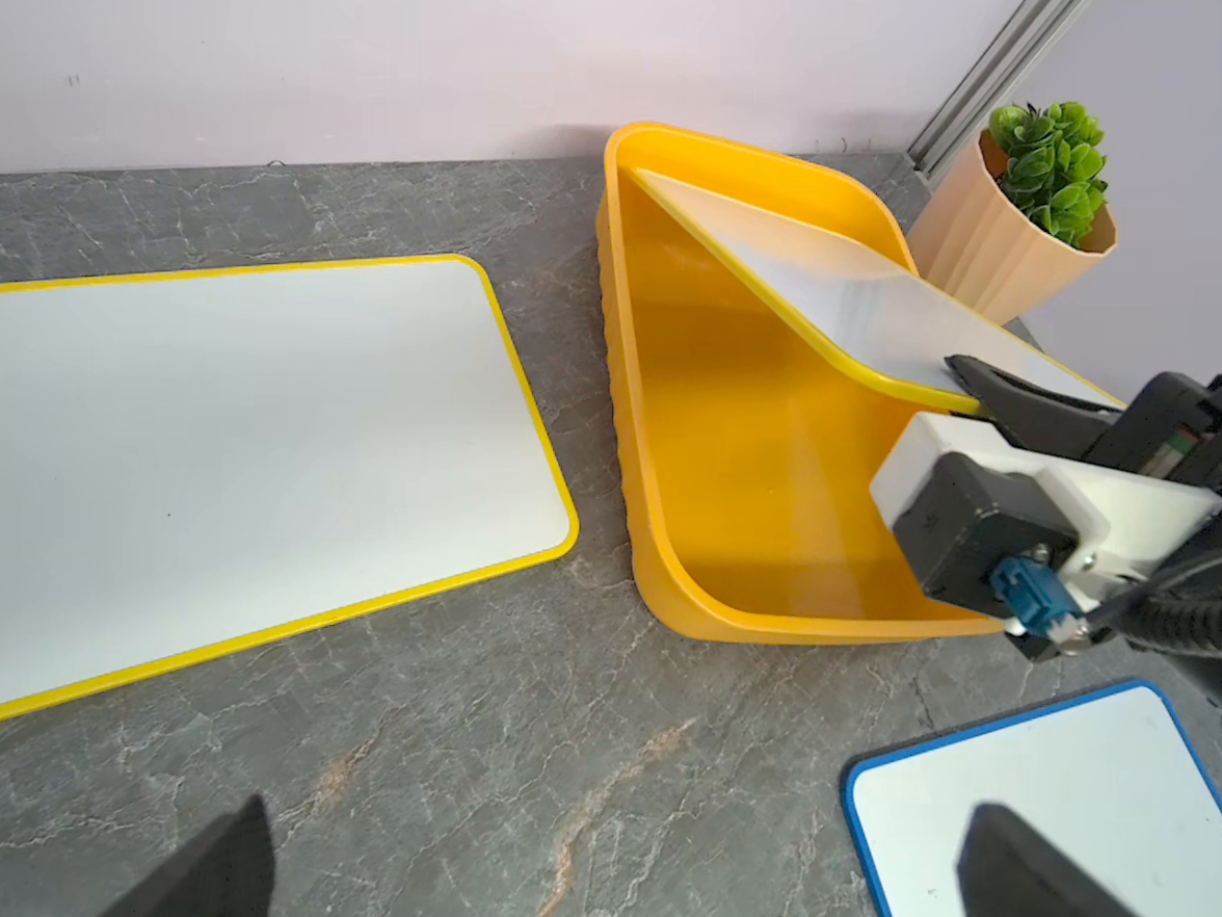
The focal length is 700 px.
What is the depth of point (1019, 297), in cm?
56.4
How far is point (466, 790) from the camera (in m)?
0.331
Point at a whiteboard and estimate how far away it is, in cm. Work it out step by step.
Position in the image: (216, 460)
Edges: (146, 274), (254, 644)
Size in pixels = sqrt((254 - 146)^2 + (644 - 274)^2) = 385 px
Physical size: about 21.0 cm
Distance = focal length * physical size / size in pixels = 700 * 21.0 / 385 = 38.2 cm
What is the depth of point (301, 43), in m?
0.431
